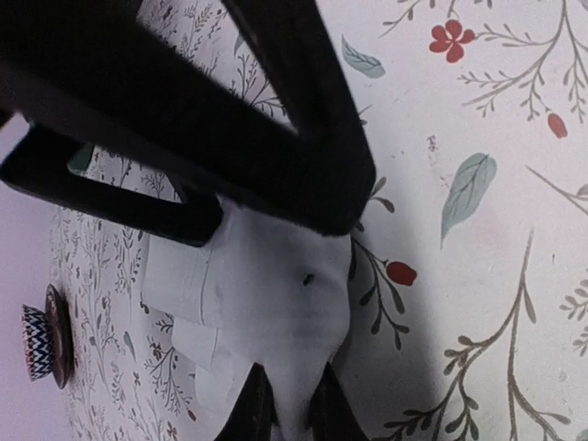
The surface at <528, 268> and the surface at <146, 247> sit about 21.2 centimetres from each other.
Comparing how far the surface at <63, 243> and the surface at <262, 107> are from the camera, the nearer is the surface at <262, 107>.
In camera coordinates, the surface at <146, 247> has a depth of 20.1 centimetres.
